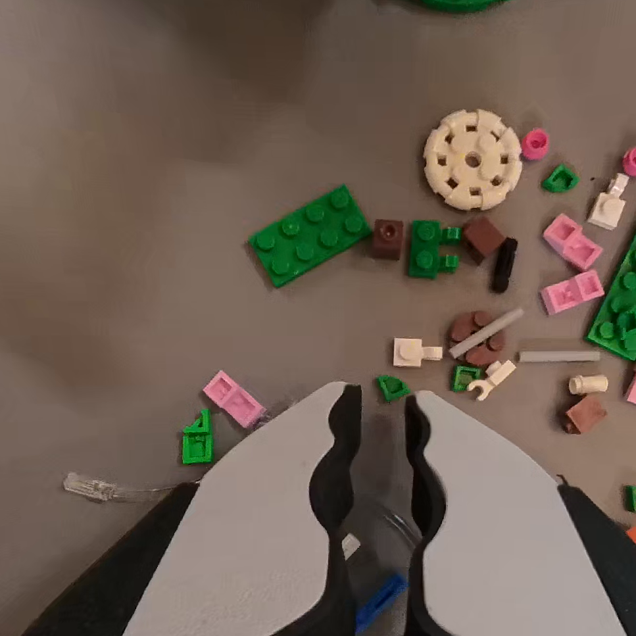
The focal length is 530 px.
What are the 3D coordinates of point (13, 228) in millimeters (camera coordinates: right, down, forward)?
(-84, -21, 172)

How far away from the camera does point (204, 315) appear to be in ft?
0.53

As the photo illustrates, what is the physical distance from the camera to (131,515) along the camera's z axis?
0.15 meters

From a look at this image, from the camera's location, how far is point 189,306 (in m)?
0.16

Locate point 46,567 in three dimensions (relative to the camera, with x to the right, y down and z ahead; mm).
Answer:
(-77, 74, 150)

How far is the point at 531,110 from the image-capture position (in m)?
0.17

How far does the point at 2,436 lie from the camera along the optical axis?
15.9 centimetres

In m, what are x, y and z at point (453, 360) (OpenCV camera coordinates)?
(0.041, 0.015, 0.154)

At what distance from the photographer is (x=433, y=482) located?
0.09 metres

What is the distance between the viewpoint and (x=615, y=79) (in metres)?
0.17

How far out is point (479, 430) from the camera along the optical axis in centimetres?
10.3

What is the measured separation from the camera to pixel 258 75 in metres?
0.18
